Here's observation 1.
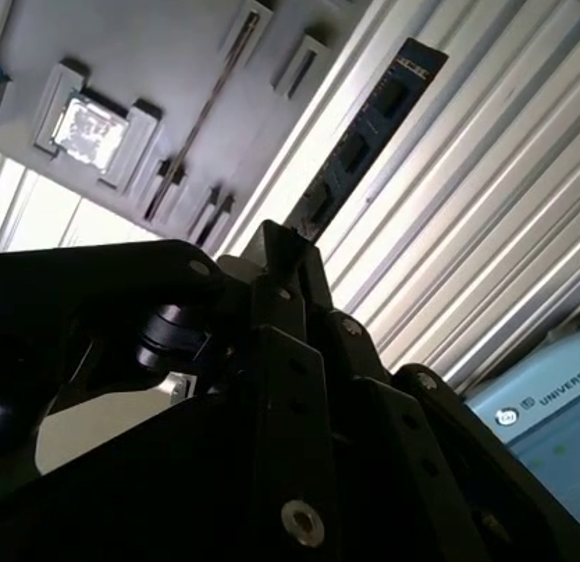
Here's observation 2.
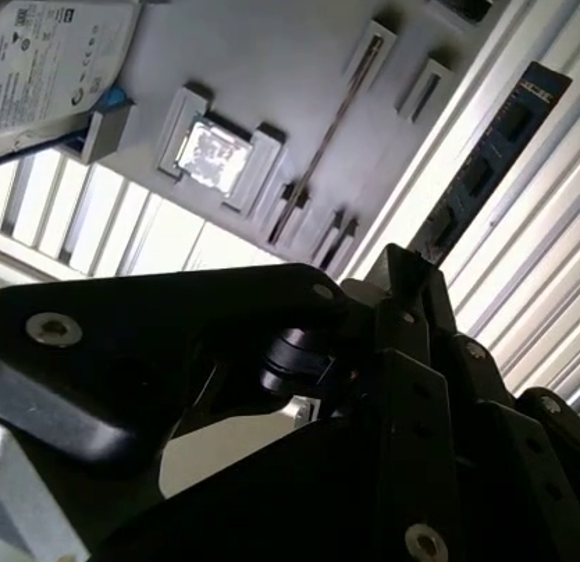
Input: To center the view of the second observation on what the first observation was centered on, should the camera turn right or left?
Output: right
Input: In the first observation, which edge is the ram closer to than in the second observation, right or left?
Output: left
